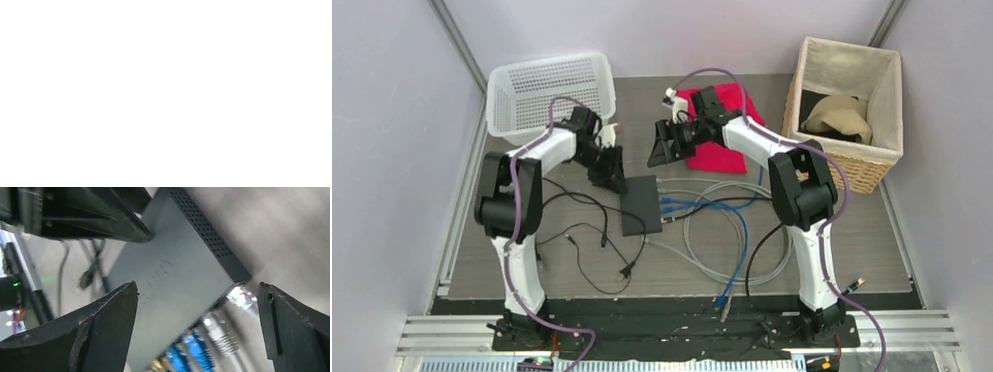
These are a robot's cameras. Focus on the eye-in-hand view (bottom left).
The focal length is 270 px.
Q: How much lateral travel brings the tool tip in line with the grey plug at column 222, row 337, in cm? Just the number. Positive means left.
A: -2
